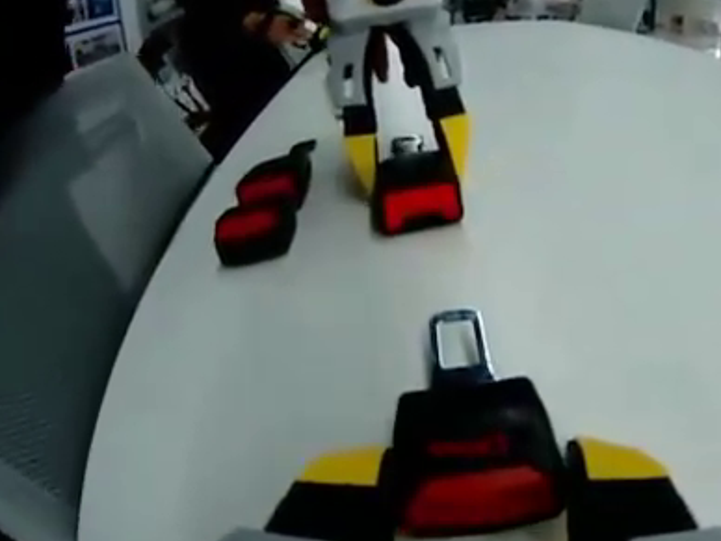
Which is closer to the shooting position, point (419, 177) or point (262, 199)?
point (419, 177)

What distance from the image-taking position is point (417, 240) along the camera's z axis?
226 millimetres

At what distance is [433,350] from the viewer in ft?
0.501

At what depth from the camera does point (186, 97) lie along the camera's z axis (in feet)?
4.210

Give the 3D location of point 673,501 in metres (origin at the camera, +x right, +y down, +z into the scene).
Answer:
(0.062, 0.051, 0.052)

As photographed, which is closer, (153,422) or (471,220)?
(153,422)

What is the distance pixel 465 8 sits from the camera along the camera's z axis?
485.7cm

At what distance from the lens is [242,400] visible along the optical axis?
0.166m

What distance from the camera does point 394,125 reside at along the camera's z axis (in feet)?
1.317

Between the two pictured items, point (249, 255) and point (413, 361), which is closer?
point (413, 361)

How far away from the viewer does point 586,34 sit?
2.944 feet

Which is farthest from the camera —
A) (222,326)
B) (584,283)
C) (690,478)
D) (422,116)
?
(422,116)

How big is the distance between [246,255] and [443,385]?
15.9 cm

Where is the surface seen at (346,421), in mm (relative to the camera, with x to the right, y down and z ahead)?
(-8, 58, 146)

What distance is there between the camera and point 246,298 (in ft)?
0.734

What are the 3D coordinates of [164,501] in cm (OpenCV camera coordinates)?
(-9.2, 9.5, 13.3)

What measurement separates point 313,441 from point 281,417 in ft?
0.065

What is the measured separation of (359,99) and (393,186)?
79 mm

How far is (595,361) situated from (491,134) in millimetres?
259

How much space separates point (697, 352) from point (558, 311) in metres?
0.068

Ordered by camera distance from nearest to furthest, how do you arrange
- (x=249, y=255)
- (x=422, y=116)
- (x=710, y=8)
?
(x=249, y=255)
(x=422, y=116)
(x=710, y=8)

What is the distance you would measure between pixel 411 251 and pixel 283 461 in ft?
0.430

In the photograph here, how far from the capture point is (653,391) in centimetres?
11.4
